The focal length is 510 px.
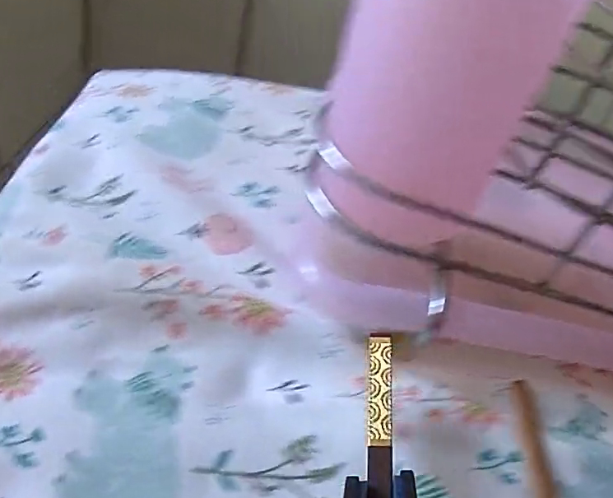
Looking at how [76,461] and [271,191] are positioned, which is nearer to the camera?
[76,461]

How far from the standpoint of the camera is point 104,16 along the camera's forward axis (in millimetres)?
983

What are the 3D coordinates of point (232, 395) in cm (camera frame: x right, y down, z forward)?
(-2.5, 4.7, 15.9)

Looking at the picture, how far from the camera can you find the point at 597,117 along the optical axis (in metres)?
0.955

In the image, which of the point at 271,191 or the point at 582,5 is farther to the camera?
the point at 271,191

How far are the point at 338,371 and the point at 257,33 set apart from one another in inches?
37.93

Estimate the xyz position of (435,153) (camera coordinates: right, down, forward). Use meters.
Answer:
(0.036, -0.028, 0.140)

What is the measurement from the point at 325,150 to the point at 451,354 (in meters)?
0.089

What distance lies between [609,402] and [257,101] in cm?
23.4

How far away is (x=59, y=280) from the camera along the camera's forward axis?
173mm

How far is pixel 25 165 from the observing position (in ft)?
0.706

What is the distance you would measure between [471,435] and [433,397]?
0.019 meters

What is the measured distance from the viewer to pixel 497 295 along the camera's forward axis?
0.535 feet

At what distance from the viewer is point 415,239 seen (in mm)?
164

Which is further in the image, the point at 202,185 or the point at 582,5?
the point at 202,185

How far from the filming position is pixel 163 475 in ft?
0.443

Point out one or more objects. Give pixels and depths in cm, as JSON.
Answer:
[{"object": "pink drip tray", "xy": [542, 319], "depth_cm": 16.1}, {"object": "pink utensil cup", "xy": [476, 15], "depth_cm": 10.6}, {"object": "floral cloth", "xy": [90, 328], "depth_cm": 16.5}]

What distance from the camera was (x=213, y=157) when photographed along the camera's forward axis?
0.236 m
